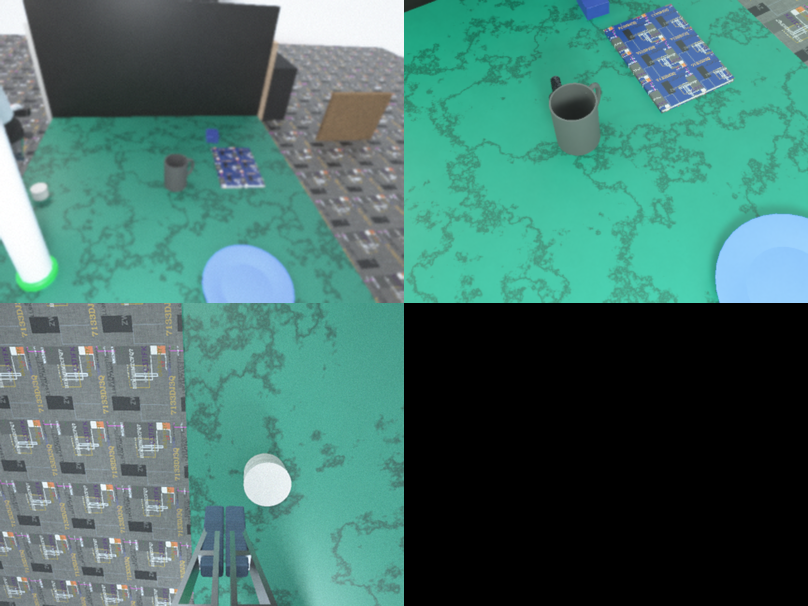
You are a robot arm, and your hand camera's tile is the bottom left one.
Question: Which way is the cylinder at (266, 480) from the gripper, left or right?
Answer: right

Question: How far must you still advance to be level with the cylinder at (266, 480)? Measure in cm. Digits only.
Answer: 8.3

